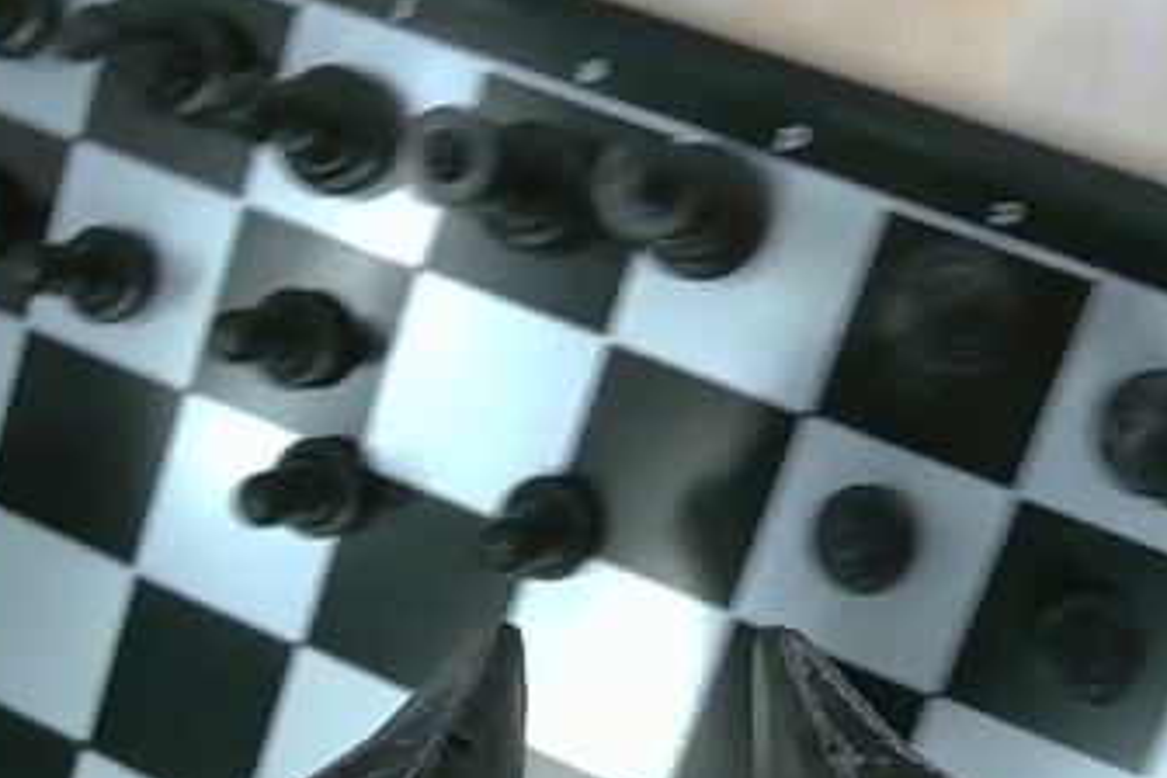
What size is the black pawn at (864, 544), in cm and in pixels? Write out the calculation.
True size ~ 1.5 cm
Edges: (864, 484), (864, 592)
Size in pixels = 592 - 484 = 108 px
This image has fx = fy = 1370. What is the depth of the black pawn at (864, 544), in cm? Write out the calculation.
Distance = focal length * true size / size in pixels = 1370 * 1.5 / 108 = 19.0 cm
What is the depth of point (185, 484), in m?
0.220
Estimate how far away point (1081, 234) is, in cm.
18.8
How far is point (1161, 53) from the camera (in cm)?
19.8
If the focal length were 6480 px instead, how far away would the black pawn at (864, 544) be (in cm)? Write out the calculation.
Distance = focal length * true size / size in pixels = 6480 * 1.5 / 108 = 90.0 cm
